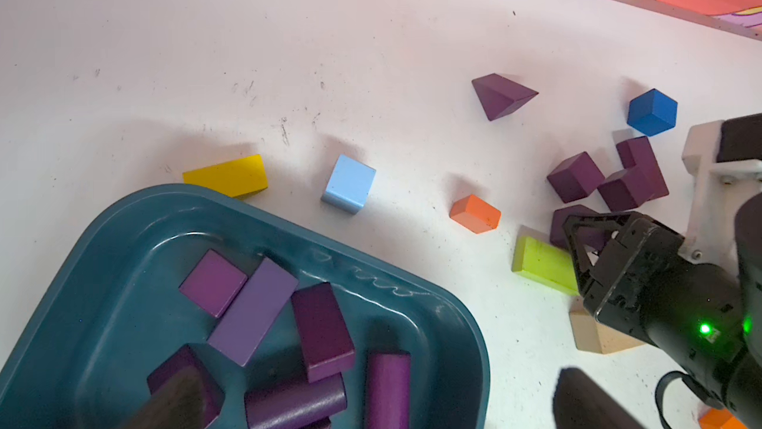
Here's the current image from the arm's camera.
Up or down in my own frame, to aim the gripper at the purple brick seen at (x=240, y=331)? down
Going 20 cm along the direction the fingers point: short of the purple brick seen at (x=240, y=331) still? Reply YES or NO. NO
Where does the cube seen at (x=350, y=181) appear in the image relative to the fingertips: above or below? above
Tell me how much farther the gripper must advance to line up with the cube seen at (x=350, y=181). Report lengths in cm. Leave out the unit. 19.1
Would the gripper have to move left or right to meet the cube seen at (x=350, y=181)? left
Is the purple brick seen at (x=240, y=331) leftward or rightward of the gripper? left
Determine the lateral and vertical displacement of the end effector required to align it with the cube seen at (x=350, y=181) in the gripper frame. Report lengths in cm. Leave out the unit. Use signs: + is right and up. (-2.0, -5.0)
